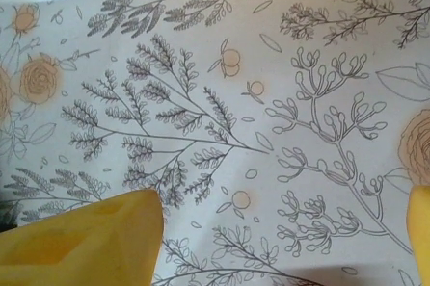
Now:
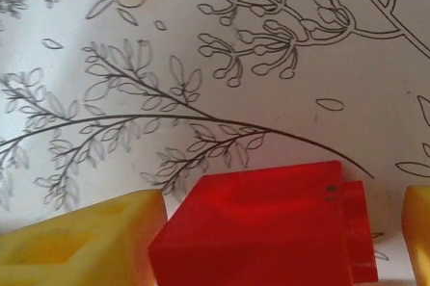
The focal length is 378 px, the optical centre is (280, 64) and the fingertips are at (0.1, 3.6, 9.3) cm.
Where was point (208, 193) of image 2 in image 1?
out of view
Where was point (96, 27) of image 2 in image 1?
[221, 217]
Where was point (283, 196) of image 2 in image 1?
out of view
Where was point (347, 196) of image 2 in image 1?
out of view
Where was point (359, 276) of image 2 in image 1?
out of view
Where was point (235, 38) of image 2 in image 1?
[297, 229]
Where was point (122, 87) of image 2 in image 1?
[233, 252]
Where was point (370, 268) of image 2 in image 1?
out of view
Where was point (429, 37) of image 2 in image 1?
[402, 236]
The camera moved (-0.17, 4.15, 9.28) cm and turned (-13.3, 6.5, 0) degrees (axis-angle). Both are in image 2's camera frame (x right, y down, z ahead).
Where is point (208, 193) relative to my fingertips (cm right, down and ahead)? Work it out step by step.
Match in image 1: out of view, so can't triangulate
Depth ≈ 9.2 cm
Right of the camera = (x - centre x) × depth / focal length = (208 - 280) × 9.2 / 378 = -1.8 cm
Down from the camera = (y - centre y) × depth / focal length = (193 - 64) × 9.2 / 378 = 3.1 cm
Offset = (right, down, depth) - fingertips = (-1.8, 3.1, 9.2) - (0.1, 3.6, 9.3) = (-1.9, -0.5, -0.1) cm
If I closed now, would that point be between the fingertips? yes
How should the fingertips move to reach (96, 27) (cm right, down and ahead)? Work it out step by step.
Match in image 1: (221, 217)
Lens distortion: small
With the camera's turn undone = (221, 217) rotated by (13.3, -6.5, 0) degrees = (181, 124)
Shift in y = 124 - 27 = 97 px
Pixels from centre = 124 - 64 = 60 px
Depth = (focal length × move down - pixels from centre × move ahead) / shift = (378 × 4.15 - 60 × 9.28) / 97 = (1568.7 - 556.8) / 97 = 1011.9 / 97 = 10.4 cm
Right of the camera = (x - centre x) × depth / focal length = (96 - 280) × 10.4 / 378 = -5.1 cm
Down from the camera = (y - centre y) × depth / focal length = (27 - 64) × 10.4 / 378 = -1.0 cm
Offset = (right, down, depth) - fingertips = (-5.1, -1.0, 10.4) - (0.1, 3.6, 9.3) = (-5.2, -4.6, 1.1) cm
If I closed now, would that point be between the fingertips? no
